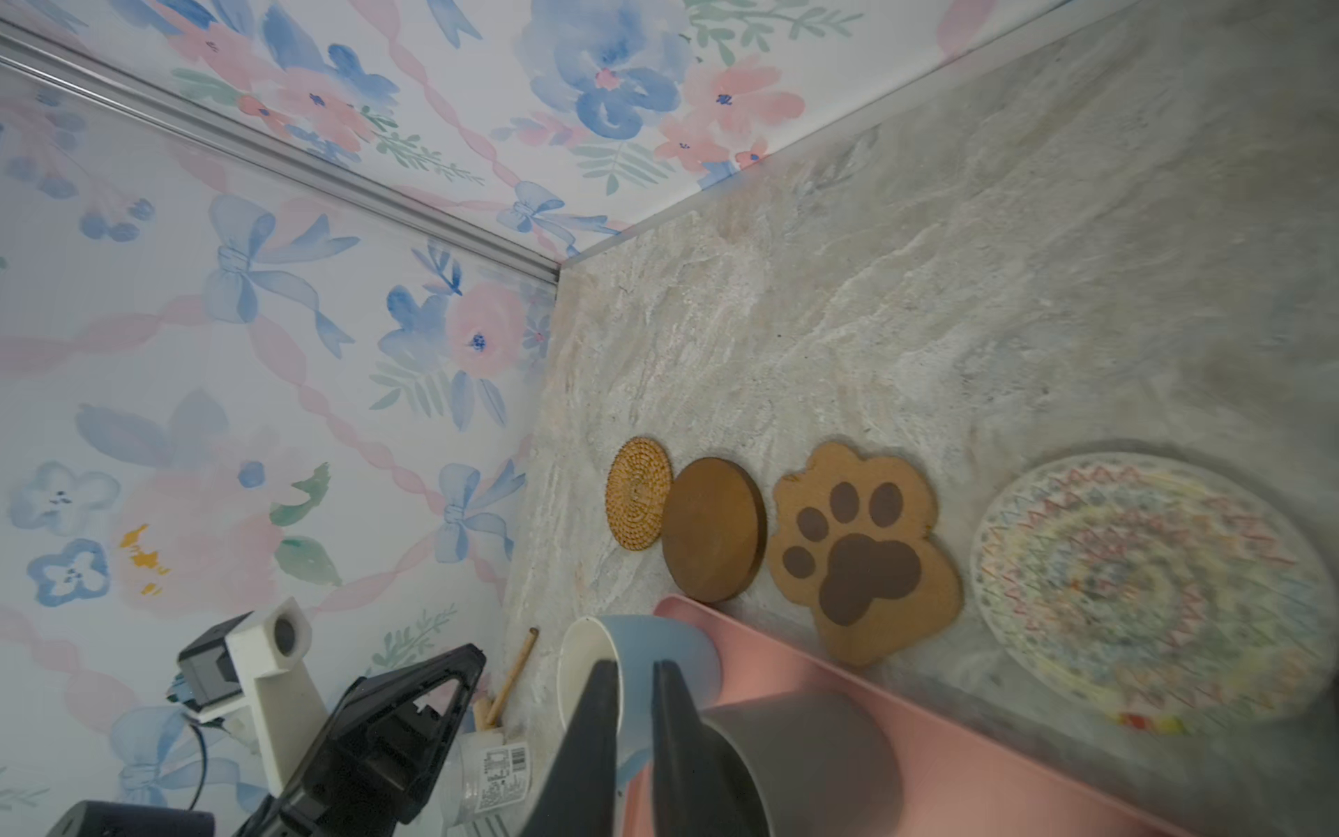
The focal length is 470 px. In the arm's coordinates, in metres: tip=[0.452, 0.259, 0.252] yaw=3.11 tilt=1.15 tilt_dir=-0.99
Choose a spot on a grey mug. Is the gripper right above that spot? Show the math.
Grey mug: pixel (796, 754)
Where the gripper would land: (1002, 643)
Gap right in the picture ≈ -0.073 m
Gap up in the picture ≈ -0.044 m
Picture right, in the arm's axes = (cos(yaw), sin(yaw)) = (cos(3.11), sin(3.11)) = (-1.000, 0.032)
Picture up, in the arm's axes = (-sin(yaw), cos(yaw)) = (-0.032, -1.000)
Move = gap right * picture right + gap up * picture up = -0.073 * (-1.000, 0.032) + (-0.044) * (-0.032, -1.000) = (0.074, 0.042) m
Target = tip + move = (0.452, 0.259) + (0.074, 0.042) = (0.526, 0.301) m
Distance to move = sqrt(0.074^2 + 0.042^2) = 0.085 m
Lined up (within 0.02 m)? 0.085 >= 0.02, so no
